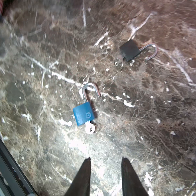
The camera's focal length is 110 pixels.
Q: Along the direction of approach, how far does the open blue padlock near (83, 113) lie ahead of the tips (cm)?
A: Approximately 11.6cm.
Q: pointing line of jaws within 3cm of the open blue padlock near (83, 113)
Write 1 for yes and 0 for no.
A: 0
